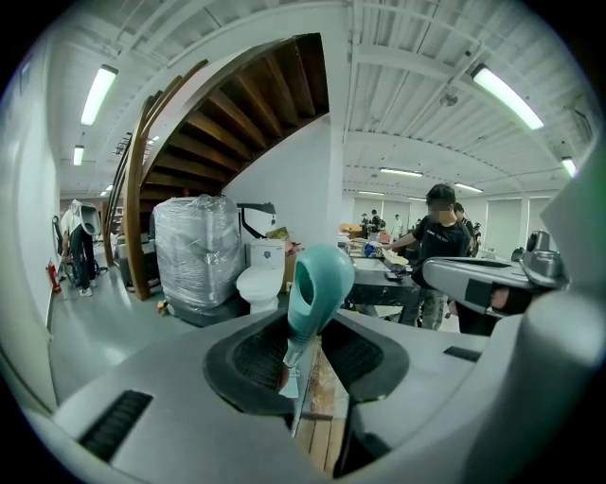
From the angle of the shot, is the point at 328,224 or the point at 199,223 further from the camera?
the point at 328,224

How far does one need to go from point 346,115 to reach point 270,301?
8.637 ft

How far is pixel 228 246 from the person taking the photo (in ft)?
3.92

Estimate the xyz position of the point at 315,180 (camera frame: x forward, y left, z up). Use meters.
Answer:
(2.083, -0.199, 0.903)

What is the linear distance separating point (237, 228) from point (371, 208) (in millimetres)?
6358

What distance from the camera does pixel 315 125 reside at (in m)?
1.94

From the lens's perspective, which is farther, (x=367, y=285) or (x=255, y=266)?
(x=255, y=266)

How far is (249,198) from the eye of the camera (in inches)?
88.15

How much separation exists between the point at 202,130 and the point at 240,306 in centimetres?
183.9

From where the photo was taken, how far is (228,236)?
3.916ft

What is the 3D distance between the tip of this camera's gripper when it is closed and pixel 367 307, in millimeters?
1659

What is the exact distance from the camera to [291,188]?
2134mm

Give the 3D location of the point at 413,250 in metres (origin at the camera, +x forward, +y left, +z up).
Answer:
(2.865, -2.575, -0.270)

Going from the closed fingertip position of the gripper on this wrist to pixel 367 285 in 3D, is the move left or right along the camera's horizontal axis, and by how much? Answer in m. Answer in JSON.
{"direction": "right", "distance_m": 0.430}

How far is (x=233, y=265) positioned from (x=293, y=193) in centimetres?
139.2

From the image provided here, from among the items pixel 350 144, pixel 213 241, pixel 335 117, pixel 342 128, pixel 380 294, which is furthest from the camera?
pixel 350 144

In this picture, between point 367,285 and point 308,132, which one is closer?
point 367,285

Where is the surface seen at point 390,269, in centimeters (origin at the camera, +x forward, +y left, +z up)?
(112.6, -76.5, -26.6)

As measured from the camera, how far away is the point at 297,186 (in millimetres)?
2120

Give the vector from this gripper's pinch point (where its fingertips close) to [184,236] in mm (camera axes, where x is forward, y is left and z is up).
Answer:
(797, 900, 73)

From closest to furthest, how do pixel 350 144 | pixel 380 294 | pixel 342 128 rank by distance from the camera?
1. pixel 380 294
2. pixel 342 128
3. pixel 350 144

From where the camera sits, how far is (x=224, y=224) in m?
1.14

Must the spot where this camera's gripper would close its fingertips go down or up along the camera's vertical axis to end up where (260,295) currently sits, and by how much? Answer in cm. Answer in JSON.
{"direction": "down", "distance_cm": 39.3}

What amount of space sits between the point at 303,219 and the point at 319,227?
0.27m

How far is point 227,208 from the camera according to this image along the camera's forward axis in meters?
1.18

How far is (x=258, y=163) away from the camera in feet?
7.02

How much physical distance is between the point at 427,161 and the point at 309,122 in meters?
3.31
